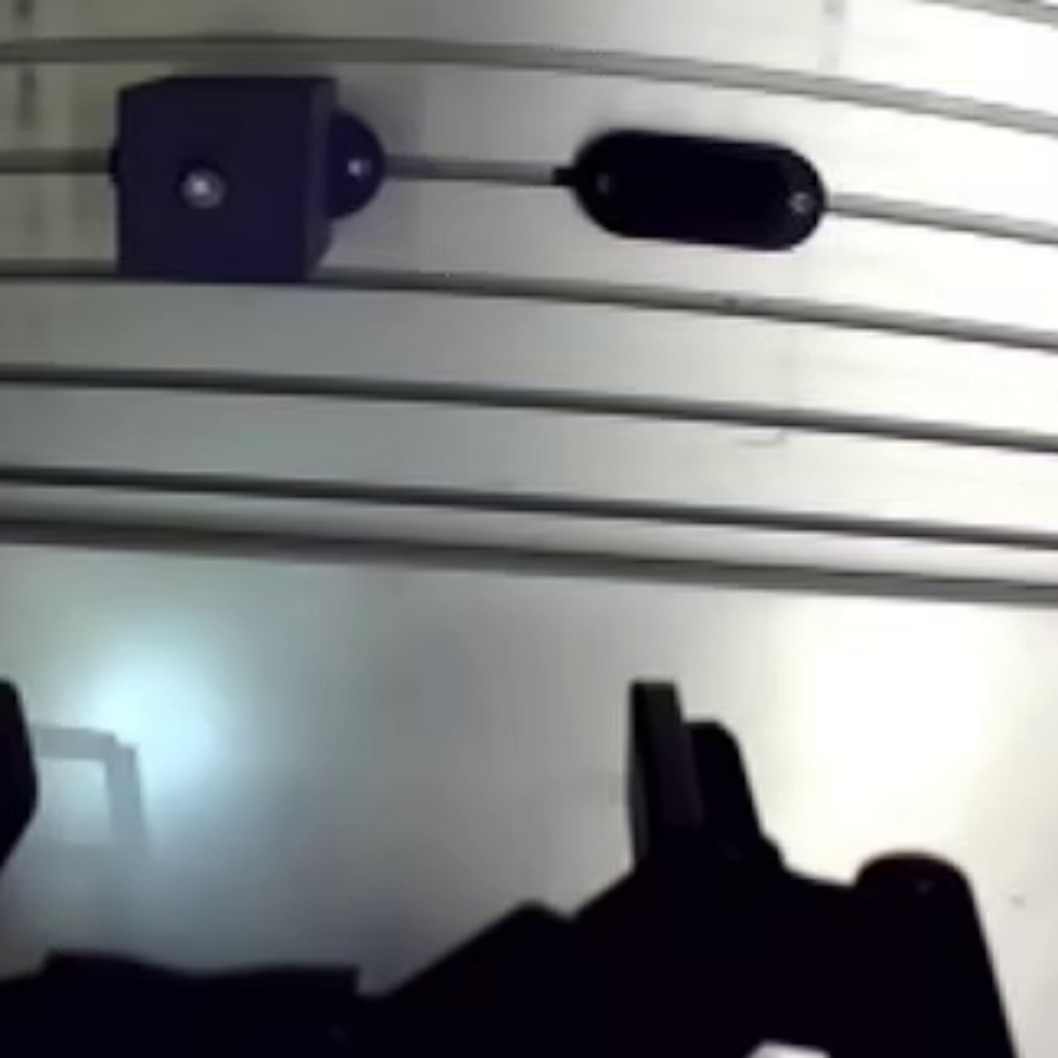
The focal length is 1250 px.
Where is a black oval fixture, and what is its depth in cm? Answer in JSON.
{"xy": [675, 187], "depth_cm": 49.5}
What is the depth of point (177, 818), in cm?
63.3
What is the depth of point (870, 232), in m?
0.518
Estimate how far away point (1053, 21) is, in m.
0.481
